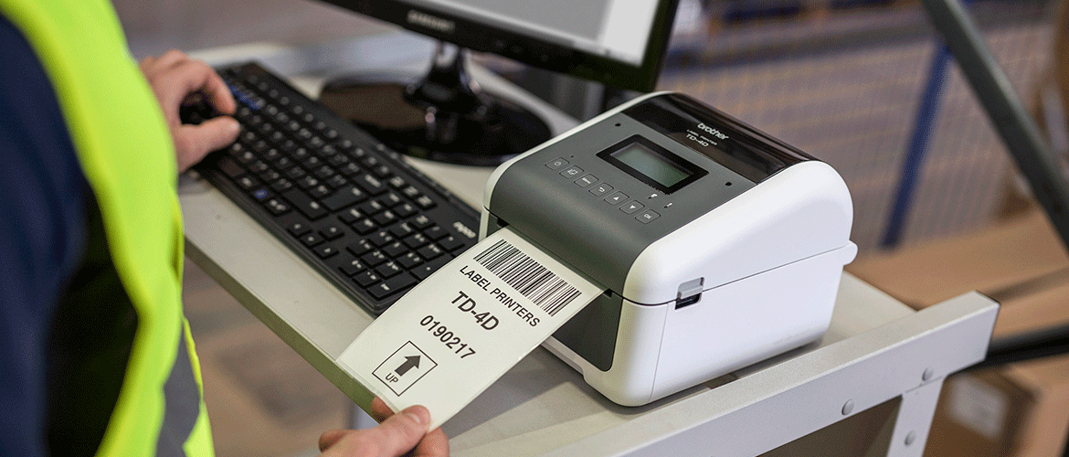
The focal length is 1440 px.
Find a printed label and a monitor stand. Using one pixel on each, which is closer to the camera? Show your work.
Printed label: at (466, 324), depth ≈ 99.0 cm
Monitor stand: at (438, 112), depth ≈ 143.7 cm
Depths: 99.0 < 143.7
Answer: printed label
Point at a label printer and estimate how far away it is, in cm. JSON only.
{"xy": [679, 243], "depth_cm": 96.0}
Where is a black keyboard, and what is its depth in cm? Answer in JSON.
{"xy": [334, 192], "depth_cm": 121.5}
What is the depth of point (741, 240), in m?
0.98
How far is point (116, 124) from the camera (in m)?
0.72
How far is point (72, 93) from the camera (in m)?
0.71
